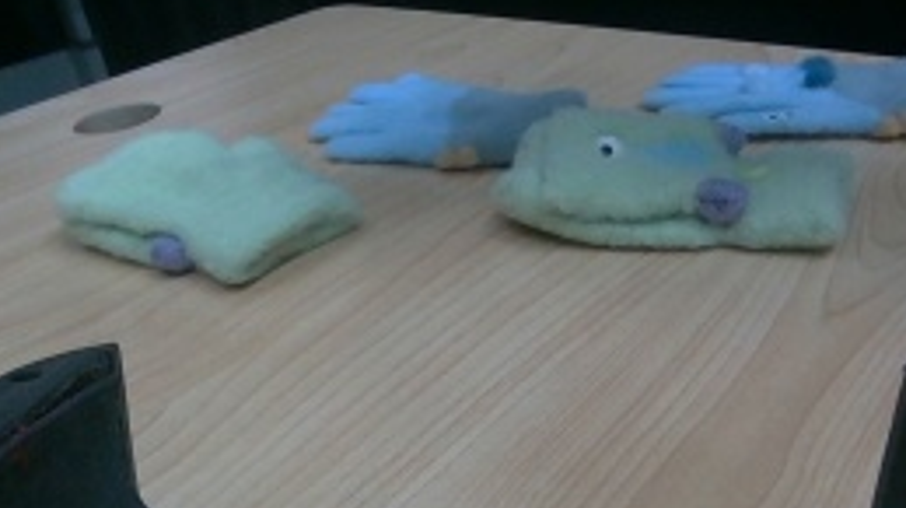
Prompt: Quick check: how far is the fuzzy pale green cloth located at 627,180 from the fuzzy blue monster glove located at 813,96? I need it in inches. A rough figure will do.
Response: 5 in

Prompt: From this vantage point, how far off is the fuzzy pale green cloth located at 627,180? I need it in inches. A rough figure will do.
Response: 10 in

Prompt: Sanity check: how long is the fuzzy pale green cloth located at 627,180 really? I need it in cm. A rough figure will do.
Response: 11 cm

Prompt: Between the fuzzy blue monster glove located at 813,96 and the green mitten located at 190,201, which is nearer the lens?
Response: the green mitten

